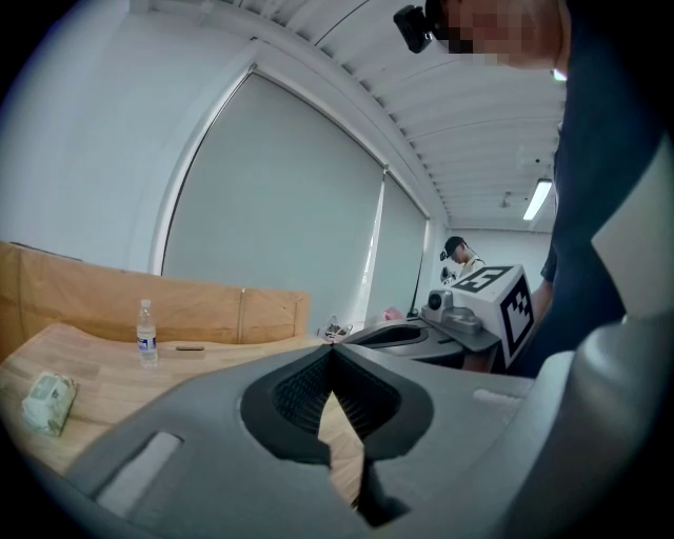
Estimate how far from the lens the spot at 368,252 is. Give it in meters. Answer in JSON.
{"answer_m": 1.70}
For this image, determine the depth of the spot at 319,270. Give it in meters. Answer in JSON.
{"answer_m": 1.28}
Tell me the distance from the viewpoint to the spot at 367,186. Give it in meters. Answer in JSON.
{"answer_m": 1.58}
